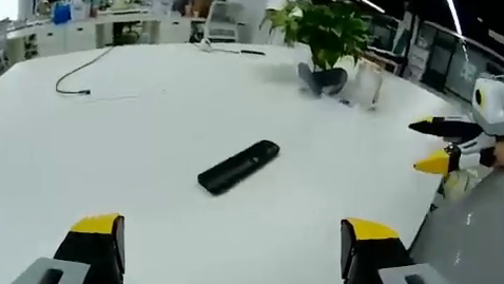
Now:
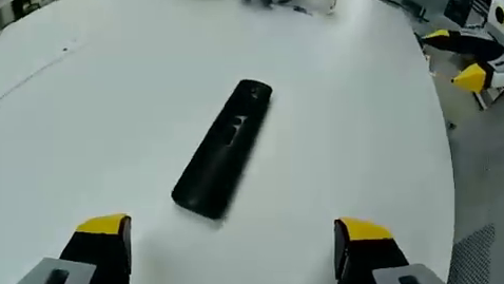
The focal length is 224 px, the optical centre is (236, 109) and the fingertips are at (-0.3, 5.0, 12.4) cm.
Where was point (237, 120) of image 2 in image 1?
[252, 159]
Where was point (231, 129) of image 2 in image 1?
[244, 161]
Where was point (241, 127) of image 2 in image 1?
[252, 164]
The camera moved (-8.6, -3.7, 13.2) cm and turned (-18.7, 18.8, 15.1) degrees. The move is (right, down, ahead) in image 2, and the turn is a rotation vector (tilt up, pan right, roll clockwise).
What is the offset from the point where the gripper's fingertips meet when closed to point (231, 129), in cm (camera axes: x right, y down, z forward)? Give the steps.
Same point in image 1: (244, 161)
Lens distortion: small
With the camera's turn undone = (244, 161) rotated by (18.7, -18.8, -15.1) degrees = (173, 94)
Parallax in x = 173 − 231 = -58 px
Pixels from centre = 173 − 236 = -63 px
Depth = (focal length × move right − pixels from centre × move ahead) ÷ parallax = (224 × (-8.6) − (-63) × 13.2) ÷ (-58) = (-1926.4 − (-831.6)) ÷ (-58) = -1094.8 ÷ (-58) = 18.9 cm
Right of the camera = (x − centre x) × depth ÷ focal length = (231 − 236) × 18.9 ÷ 224 = -0.4 cm
Down from the camera = (y − centre y) × depth ÷ focal length = (129 − 109) × 18.9 ÷ 224 = 1.7 cm
From the fingertips = (right, down, depth) − fingertips = (-0.4, 1.7, 18.9) − (-0.3, 5.0, 12.4) = (-0.1, -3.3, 6.5) cm
Between the fingers? no
